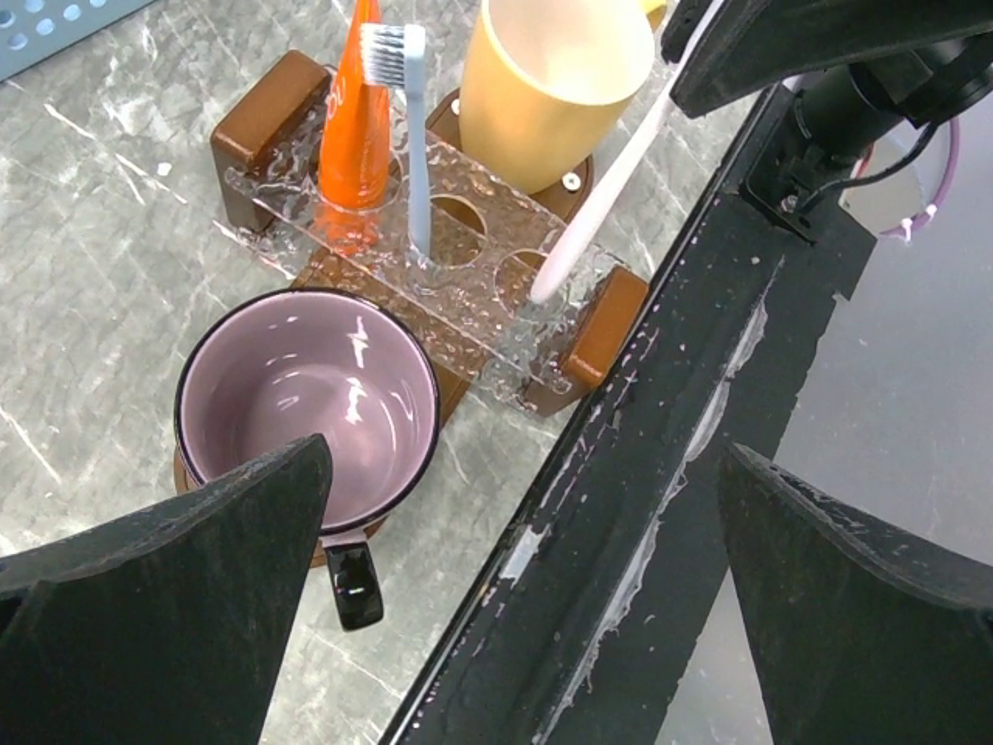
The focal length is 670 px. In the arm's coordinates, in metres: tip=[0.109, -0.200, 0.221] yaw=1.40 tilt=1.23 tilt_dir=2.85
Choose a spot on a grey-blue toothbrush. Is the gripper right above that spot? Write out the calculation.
Grey-blue toothbrush: at (393, 45)
Spot straight below the gripper: (397, 535)
Gap right in the image ≈ -0.037 m
Gap up in the image ≈ 0.107 m
Image right, in the arm's axes = (cos(yaw), sin(yaw)) = (cos(1.40), sin(1.40)) = (0.170, 0.985)
Image up, in the arm's axes = (-sin(yaw), cos(yaw)) = (-0.985, 0.170)
Move = gap right × image right + gap up × image up = -0.037 × (0.170, 0.985) + 0.107 × (-0.985, 0.170) = (-0.112, -0.018) m
Target = tip + move = (0.109, -0.200) + (-0.112, -0.018) = (-0.003, -0.218) m
Length of the move = √((-0.112)² + (-0.018)²) = 0.113 m
Lined up (within 0.02 m)? 0.113 ≥ 0.02, so no
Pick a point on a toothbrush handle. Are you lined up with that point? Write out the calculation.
Toothbrush handle: at (421, 187)
Spot straight below the gripper: (397, 535)
Gap right in the image ≈ -0.017 m, ignoring height (the point only appears right of the landing spot because of the viewpoint)
Gap up in the image ≈ 0.119 m
Image right, in the arm's axes = (cos(yaw), sin(yaw)) = (cos(1.40), sin(1.40)) = (0.170, 0.985)
Image up, in the arm's axes = (-sin(yaw), cos(yaw)) = (-0.985, 0.170)
Move = gap right × image right + gap up × image up = -0.017 × (0.170, 0.985) + 0.119 × (-0.985, 0.170) = (-0.120, 0.003) m
Target = tip + move = (0.109, -0.200) + (-0.120, 0.003) = (-0.011, -0.197) m
Length of the move = √((-0.120)² + 0.003²) = 0.120 m
Lined up (within 0.02 m)? 0.120 ≥ 0.02, so no
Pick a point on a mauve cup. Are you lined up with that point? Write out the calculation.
Mauve cup: at (306, 365)
Spot straight below the gripper: (397, 535)
Gap right in the image ≈ -0.052 m
Gap up in the image ≈ 0.067 m
Image right, in the arm's axes = (cos(yaw), sin(yaw)) = (cos(1.40), sin(1.40)) = (0.170, 0.985)
Image up, in the arm's axes = (-sin(yaw), cos(yaw)) = (-0.985, 0.170)
Move = gap right × image right + gap up × image up = -0.052 × (0.170, 0.985) + 0.067 × (-0.985, 0.170) = (-0.075, -0.040) m
Target = tip + move = (0.109, -0.200) + (-0.075, -0.040) = (0.034, -0.240) m
Length of the move = √((-0.075)² + (-0.040)²) = 0.085 m
Lined up (within 0.02 m)? 0.085 ≥ 0.02, so no
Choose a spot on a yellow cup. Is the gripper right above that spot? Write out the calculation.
Yellow cup: at (562, 53)
Spot straight below the gripper: (397, 535)
Gap right in the image ≈ 0.051 m
Gap up in the image ≈ 0.235 m
Image right, in the arm's axes = (cos(yaw), sin(yaw)) = (cos(1.40), sin(1.40)) = (0.170, 0.985)
Image up, in the arm's axes = (-sin(yaw), cos(yaw)) = (-0.985, 0.170)
Move = gap right × image right + gap up × image up = 0.051 × (0.170, 0.985) + 0.235 × (-0.985, 0.170) = (-0.223, 0.090) m
Target = tip + move = (0.109, -0.200) + (-0.223, 0.090) = (-0.114, -0.110) m
Length of the move = √((-0.223)² + 0.090²) = 0.240 m
Lined up (within 0.02 m)? 0.240 ≥ 0.02, so no
